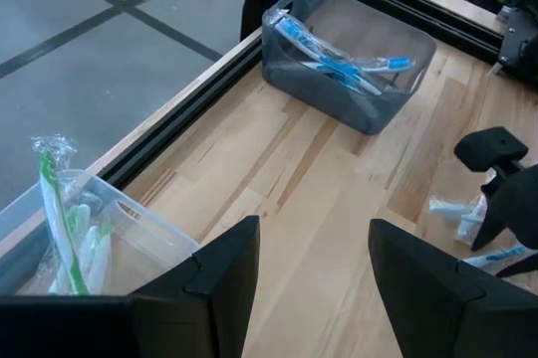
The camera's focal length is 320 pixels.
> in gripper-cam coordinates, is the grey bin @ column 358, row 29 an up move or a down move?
up
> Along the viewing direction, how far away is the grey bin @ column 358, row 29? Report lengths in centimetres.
46.2 cm
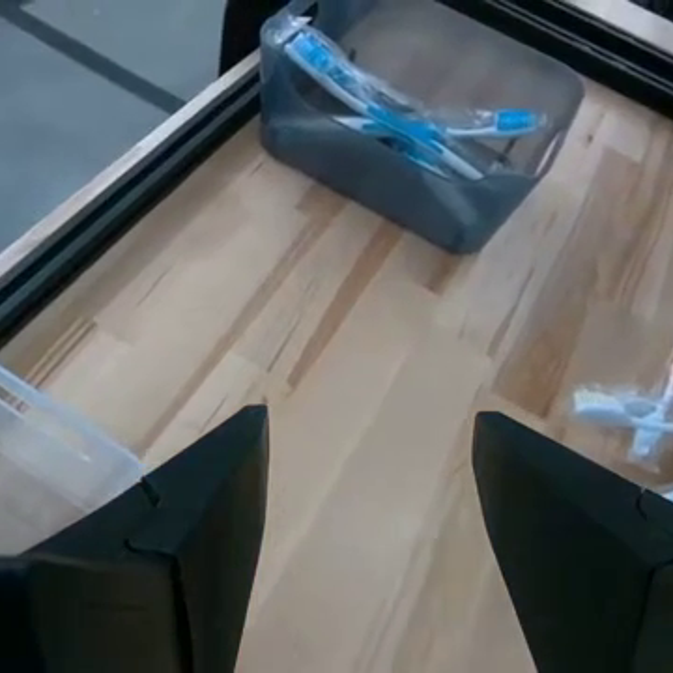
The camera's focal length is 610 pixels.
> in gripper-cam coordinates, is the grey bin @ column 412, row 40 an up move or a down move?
up
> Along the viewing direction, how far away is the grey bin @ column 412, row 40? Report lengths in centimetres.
47.3 cm
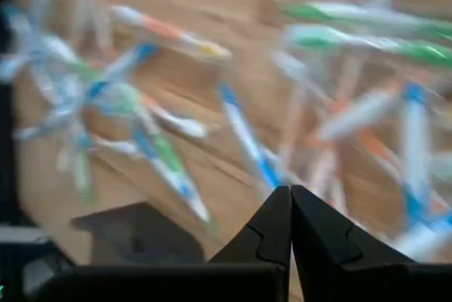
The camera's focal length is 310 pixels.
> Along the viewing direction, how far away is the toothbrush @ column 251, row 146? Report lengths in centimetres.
28.8 cm
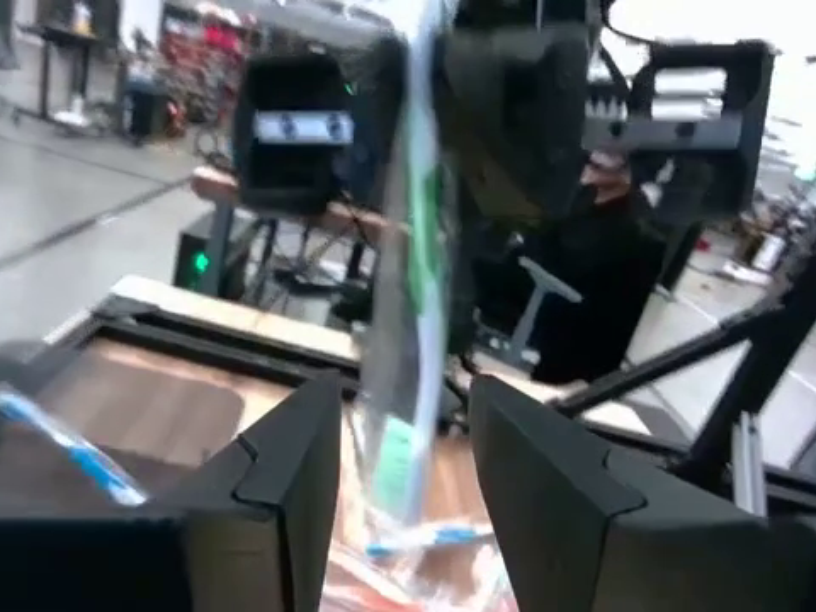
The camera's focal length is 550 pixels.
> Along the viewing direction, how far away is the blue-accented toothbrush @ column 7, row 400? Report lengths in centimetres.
41.6 cm
